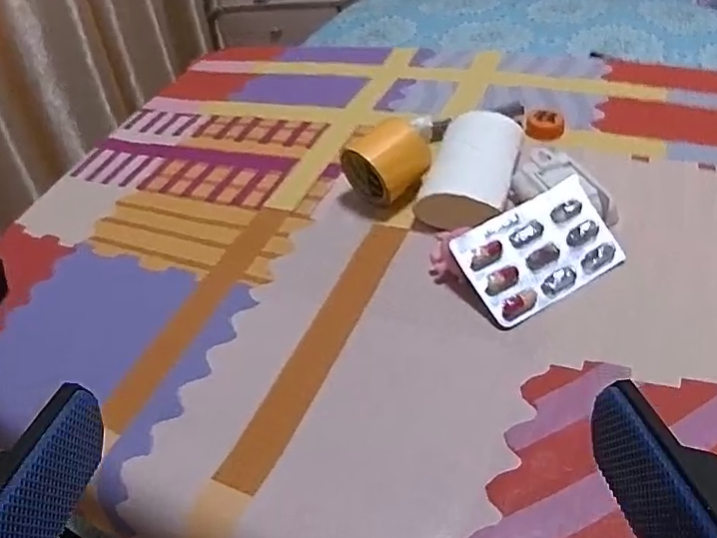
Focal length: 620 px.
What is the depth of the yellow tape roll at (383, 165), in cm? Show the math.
True size ≈ 5.9 cm
Edges: (355, 189), (419, 131)
Apparent size = √((419 - 355)² + (189 - 131)²) = 86 px
Distance = focal length × true size / apparent size = 620 × 5.9 / 86 = 42.5 cm
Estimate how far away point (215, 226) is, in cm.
43.3
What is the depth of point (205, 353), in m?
0.340
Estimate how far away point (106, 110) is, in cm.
170.1
